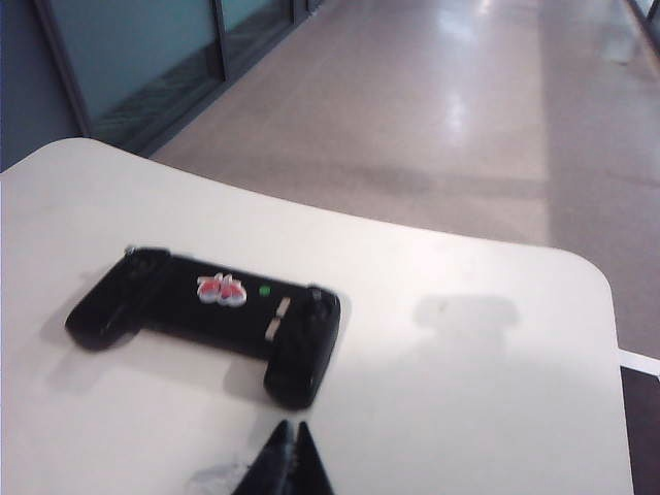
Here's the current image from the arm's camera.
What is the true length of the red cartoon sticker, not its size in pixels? about 4.3 cm
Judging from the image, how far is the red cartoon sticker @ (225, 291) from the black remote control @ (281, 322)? about 6.9 cm
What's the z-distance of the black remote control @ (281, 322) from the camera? about 39.3 cm
